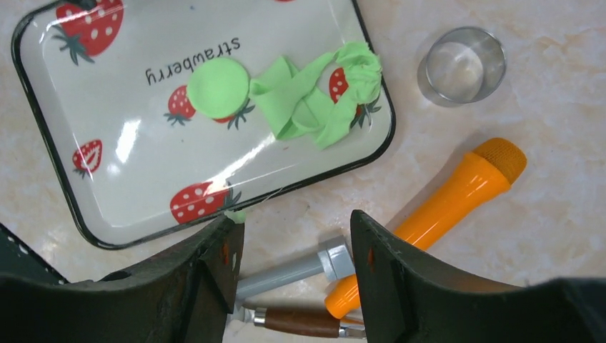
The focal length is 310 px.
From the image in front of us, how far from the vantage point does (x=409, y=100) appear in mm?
316

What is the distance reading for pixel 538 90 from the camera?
308 millimetres

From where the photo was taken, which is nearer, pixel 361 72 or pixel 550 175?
pixel 361 72

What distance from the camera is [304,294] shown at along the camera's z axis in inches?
13.14

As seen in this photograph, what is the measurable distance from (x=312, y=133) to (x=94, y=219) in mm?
260

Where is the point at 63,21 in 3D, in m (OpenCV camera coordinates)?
(-0.259, -0.164, 0.330)

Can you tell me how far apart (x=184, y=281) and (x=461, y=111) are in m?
0.318

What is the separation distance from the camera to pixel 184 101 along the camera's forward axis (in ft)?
1.075

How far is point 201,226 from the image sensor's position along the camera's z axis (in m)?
0.332

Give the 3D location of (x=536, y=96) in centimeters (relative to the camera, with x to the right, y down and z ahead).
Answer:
(23.5, -7.7, 30.8)

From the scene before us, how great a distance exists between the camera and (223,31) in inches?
12.61

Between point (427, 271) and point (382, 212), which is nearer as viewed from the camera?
point (427, 271)

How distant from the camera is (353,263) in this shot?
0.986ft

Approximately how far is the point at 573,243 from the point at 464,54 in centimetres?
22.3

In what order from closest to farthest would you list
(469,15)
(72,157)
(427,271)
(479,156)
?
(427,271), (479,156), (469,15), (72,157)

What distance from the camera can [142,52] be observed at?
32.7 centimetres

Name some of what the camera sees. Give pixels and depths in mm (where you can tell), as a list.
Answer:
- short shiny metal ring cutter [462, 66]
- dough [307, 107]: 314 mm
- orange plastic rolling pin [450, 200]: 286 mm

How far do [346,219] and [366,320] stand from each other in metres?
0.215
